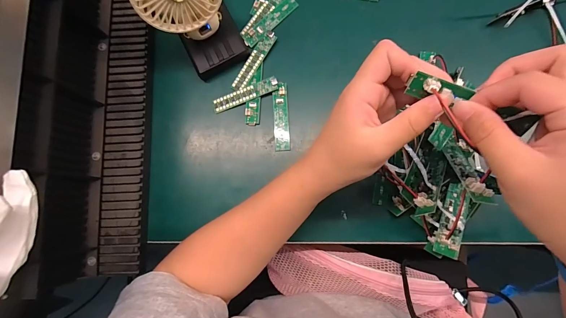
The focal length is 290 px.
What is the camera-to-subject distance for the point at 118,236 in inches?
12.62

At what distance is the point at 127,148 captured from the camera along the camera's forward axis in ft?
1.099

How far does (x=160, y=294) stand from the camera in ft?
0.809

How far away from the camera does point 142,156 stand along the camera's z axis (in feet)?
1.095

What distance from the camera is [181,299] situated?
242mm

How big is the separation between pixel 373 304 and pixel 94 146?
14.66 inches

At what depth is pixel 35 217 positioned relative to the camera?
190 mm

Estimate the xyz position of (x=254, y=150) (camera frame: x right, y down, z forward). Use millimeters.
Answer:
(-34, -10, 342)

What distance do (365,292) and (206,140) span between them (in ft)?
0.885

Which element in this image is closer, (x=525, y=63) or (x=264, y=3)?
(x=525, y=63)

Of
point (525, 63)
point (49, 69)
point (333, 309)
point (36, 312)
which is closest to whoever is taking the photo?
point (525, 63)

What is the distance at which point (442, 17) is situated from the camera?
13.81 inches

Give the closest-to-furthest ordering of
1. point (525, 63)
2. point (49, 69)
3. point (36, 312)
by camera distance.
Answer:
point (525, 63) → point (49, 69) → point (36, 312)

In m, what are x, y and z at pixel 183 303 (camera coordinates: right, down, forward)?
(-0.083, 0.120, 0.237)

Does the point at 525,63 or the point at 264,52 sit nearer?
the point at 525,63

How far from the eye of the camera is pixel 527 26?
33.2 cm

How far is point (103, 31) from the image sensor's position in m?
0.348

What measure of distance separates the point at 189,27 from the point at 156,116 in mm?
118

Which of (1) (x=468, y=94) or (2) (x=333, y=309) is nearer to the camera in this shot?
(1) (x=468, y=94)

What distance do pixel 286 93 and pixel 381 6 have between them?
16.3 cm

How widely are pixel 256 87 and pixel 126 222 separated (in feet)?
0.709

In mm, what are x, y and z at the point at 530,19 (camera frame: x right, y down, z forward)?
(290, -164, 334)
